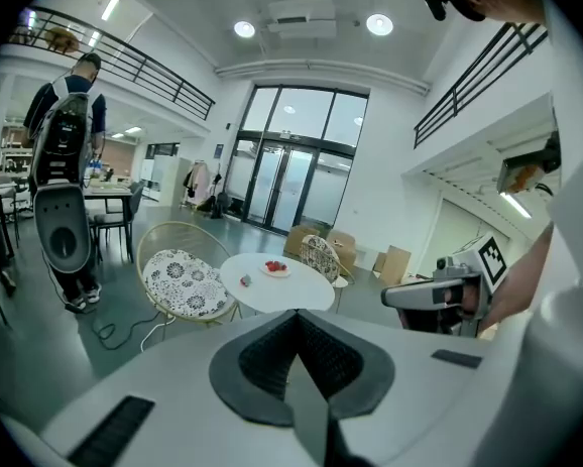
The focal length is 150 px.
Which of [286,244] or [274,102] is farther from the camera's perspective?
[274,102]

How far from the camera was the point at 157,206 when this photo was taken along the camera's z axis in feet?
11.608

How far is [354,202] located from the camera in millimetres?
3390

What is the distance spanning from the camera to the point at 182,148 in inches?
166.89

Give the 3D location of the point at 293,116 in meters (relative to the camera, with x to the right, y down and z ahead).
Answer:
(0.029, -3.263, 3.659)

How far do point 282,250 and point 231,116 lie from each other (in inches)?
166.52

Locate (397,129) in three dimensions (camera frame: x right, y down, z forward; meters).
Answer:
(2.559, -2.539, 2.827)

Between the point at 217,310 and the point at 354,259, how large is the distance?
8.044 ft

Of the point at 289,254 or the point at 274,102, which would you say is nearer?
the point at 289,254

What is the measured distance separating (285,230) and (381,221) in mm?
2445

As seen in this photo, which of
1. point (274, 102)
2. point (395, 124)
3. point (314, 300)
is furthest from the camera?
point (274, 102)

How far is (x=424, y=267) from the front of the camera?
304.6 cm

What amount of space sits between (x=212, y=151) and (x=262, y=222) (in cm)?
268.3

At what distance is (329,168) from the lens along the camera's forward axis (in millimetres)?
3671

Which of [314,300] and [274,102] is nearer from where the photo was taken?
[314,300]

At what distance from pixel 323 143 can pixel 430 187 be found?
9.398 ft

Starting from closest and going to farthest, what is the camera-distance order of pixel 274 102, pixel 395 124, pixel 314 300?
pixel 314 300 → pixel 395 124 → pixel 274 102

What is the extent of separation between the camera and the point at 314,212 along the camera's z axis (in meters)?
3.902

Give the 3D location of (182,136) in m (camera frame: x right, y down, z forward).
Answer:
(-3.593, -3.186, 3.920)

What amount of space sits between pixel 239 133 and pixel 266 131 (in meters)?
0.905

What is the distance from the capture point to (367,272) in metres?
3.232

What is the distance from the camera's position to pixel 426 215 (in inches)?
115.48

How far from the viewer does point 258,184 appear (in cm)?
418.3
